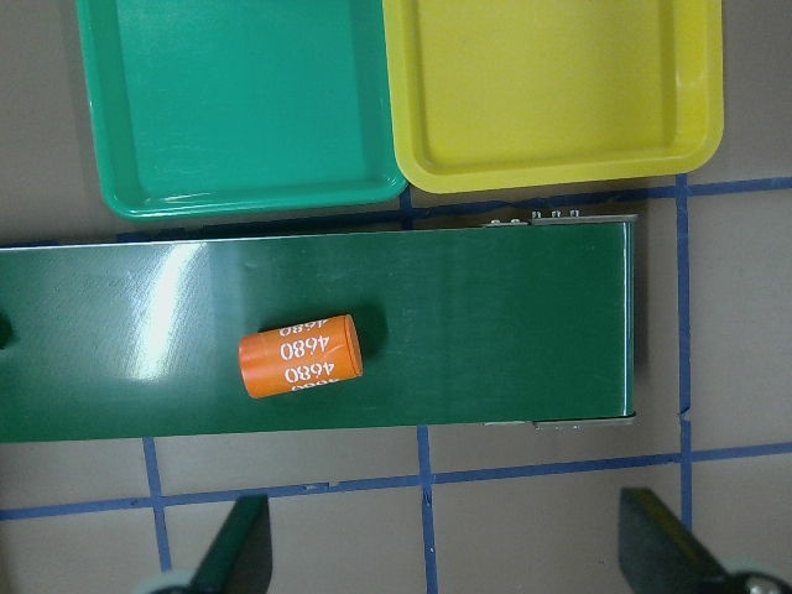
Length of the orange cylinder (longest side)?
8.7 cm
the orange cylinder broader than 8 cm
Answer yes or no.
no
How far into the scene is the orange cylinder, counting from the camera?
41.1 cm
